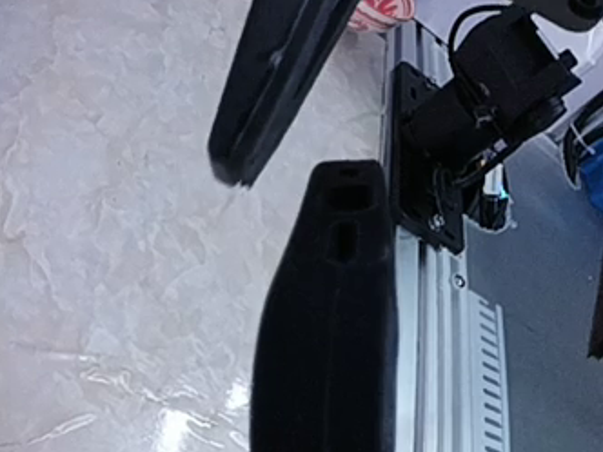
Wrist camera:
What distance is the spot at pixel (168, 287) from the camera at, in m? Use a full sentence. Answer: The camera is separated from the spot at pixel (168, 287) by 0.31 metres.
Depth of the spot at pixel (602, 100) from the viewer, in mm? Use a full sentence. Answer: The spot at pixel (602, 100) is at a depth of 708 millimetres.
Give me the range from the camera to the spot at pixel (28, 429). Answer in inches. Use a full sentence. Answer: The range from the camera to the spot at pixel (28, 429) is 9 inches.
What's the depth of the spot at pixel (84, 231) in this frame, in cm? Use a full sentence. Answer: In this image, the depth of the spot at pixel (84, 231) is roughly 29 centimetres.
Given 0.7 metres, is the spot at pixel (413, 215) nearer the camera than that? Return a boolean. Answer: True
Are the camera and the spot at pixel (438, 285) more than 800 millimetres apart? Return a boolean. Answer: False
